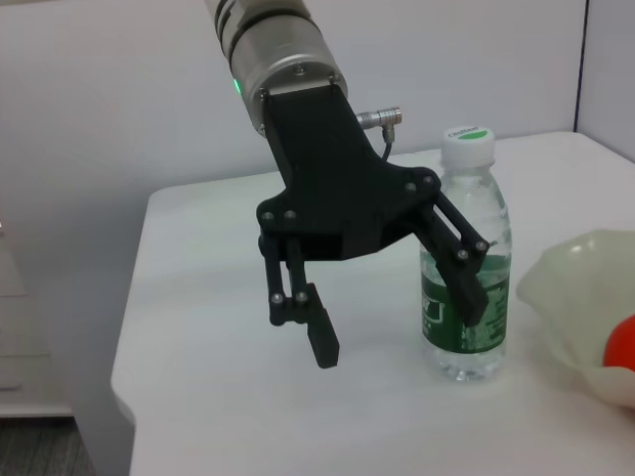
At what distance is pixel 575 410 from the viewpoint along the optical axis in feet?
1.346

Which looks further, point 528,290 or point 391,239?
point 528,290

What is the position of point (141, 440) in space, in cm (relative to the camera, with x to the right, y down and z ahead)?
(-11.8, 13.7, 42.2)

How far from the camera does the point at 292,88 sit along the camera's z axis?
356mm

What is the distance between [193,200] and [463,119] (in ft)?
1.255

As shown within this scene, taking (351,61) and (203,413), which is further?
(351,61)

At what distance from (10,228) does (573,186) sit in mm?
721

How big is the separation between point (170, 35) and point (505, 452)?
607 mm

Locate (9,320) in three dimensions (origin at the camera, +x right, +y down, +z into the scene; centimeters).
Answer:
(-55.6, 15.0, 113.7)

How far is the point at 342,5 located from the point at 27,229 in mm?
510

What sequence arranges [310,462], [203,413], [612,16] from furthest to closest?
[612,16]
[203,413]
[310,462]

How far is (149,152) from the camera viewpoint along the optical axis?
82.1cm

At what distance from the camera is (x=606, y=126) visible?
2.640 feet

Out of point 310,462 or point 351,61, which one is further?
point 351,61

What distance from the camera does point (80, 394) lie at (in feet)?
3.244

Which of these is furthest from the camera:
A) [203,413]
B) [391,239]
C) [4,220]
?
[4,220]

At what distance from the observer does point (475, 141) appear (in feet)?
1.220

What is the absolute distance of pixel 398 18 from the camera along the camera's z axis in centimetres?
78.1

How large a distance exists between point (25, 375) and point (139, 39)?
2.464 feet

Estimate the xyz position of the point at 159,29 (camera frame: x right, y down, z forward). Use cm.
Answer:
(-19.0, -25.1, 75.3)

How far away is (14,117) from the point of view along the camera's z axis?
77.8 centimetres

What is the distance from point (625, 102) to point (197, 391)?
0.617m

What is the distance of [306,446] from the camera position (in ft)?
1.326
